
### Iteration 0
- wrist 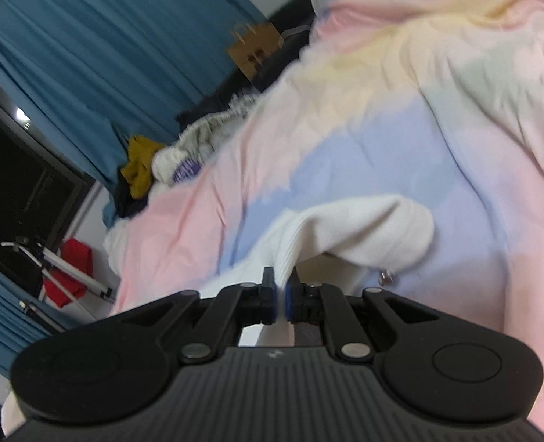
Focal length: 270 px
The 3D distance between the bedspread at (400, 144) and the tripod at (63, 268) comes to 148.9 centimetres.
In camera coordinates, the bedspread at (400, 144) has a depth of 24.9 centimetres.
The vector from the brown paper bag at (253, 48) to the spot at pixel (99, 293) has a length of 163.8 centimetres.
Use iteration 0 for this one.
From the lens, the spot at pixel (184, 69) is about 138.7 centimetres away.

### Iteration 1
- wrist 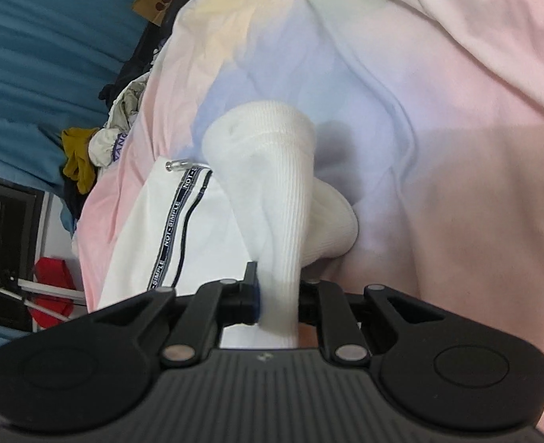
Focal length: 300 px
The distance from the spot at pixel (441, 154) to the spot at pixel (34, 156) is 158.8 centimetres.
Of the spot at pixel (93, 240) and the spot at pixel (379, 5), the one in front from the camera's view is the spot at pixel (379, 5).
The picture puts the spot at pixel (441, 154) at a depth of 11.7 centimetres.

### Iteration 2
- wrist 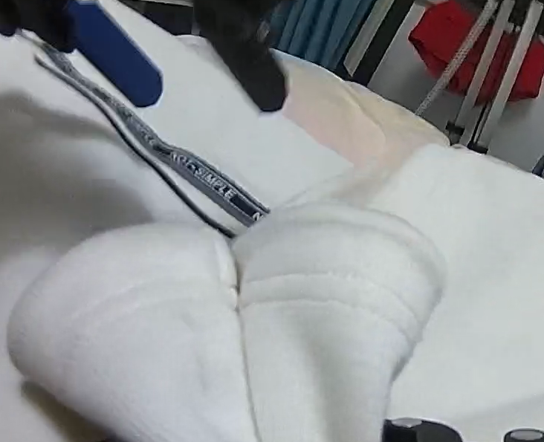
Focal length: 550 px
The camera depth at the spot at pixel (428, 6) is 161.9 centimetres.

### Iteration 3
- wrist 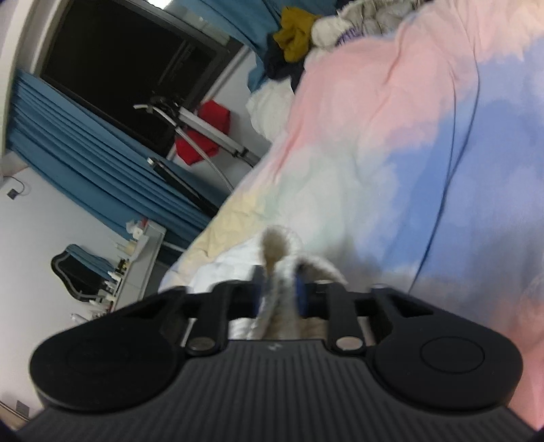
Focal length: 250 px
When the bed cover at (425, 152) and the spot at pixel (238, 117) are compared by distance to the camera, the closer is the bed cover at (425, 152).
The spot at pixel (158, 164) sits 115.7 centimetres from the camera.
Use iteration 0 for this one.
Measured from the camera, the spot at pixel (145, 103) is 133.9 centimetres away.
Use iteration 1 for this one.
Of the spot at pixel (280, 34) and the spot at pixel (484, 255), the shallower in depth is the spot at pixel (484, 255).
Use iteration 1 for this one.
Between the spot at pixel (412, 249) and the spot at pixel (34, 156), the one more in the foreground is the spot at pixel (412, 249).
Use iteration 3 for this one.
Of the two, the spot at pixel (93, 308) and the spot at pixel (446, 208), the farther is the spot at pixel (93, 308).
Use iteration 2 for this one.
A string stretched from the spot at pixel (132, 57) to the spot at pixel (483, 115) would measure 126.1 centimetres.
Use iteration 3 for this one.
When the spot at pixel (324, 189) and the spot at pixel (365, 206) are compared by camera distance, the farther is the spot at pixel (324, 189).
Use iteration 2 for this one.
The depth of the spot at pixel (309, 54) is 182.0 centimetres.
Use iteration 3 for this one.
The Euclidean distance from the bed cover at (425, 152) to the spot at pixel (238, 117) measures 149.4 centimetres.
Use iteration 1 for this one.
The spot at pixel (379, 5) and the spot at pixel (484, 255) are 15.7 centimetres apart.
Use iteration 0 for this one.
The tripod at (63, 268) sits 108.2 centimetres from the camera.
